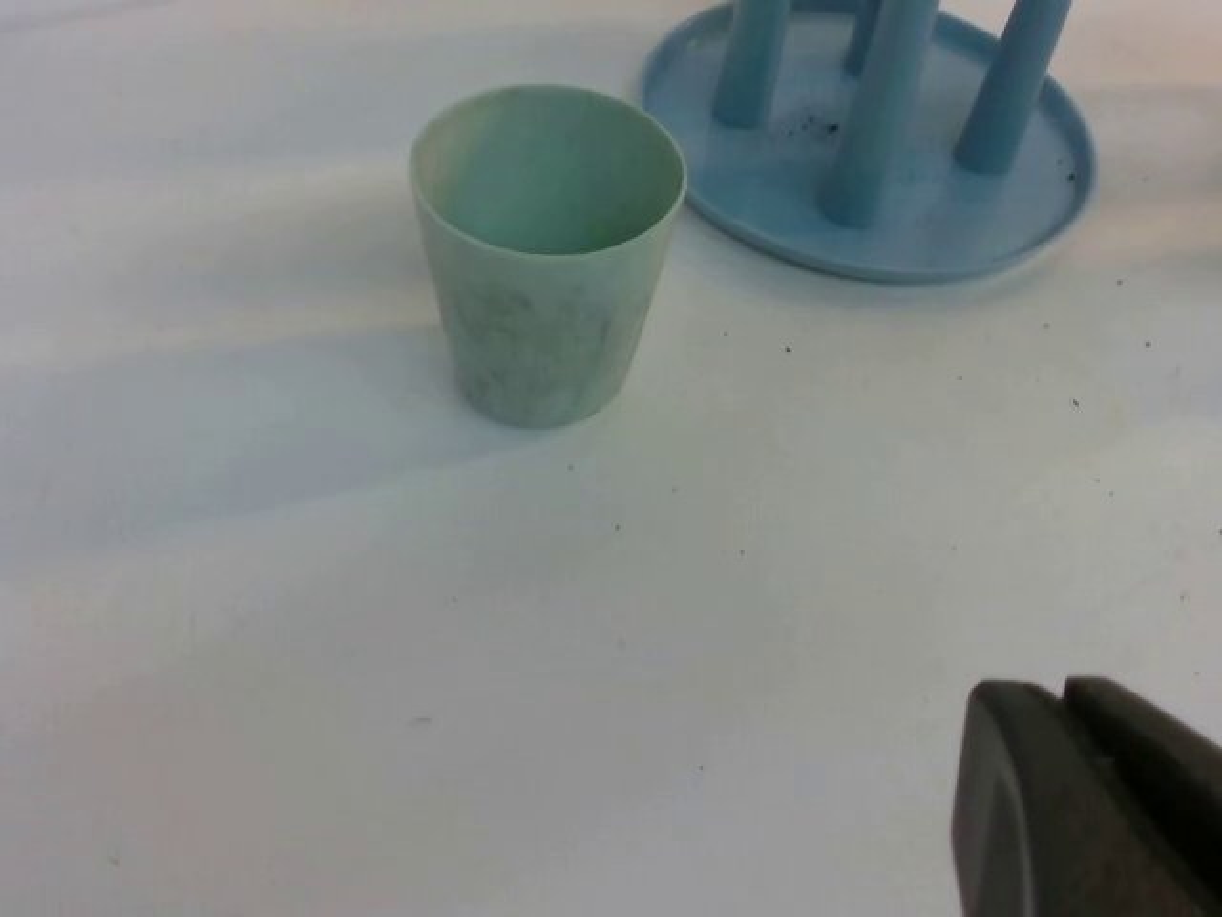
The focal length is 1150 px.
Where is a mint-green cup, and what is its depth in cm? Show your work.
Location: (548, 190)
Endpoints: (529, 87), (596, 408)
Apparent span = √((596 − 529)² + (408 − 87)²) = 328 px
Real span ≈ 10.3 cm
Depth = focal length × real span / apparent span = 1150 × 10.3 / 328 = 36.1 cm
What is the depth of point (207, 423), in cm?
38.6
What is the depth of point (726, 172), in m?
0.475
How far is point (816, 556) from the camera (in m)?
0.362
